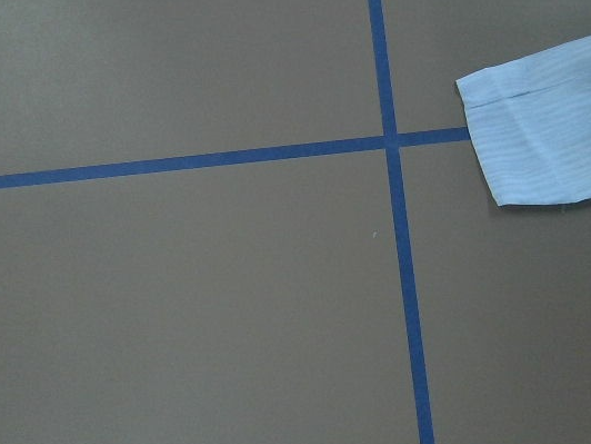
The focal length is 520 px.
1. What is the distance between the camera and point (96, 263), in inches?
15 inches
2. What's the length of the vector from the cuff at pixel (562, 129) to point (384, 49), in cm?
14 centimeters
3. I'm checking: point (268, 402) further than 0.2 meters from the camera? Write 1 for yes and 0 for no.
1
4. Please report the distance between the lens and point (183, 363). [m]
0.37 meters
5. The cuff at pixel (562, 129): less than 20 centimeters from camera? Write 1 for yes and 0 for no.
0
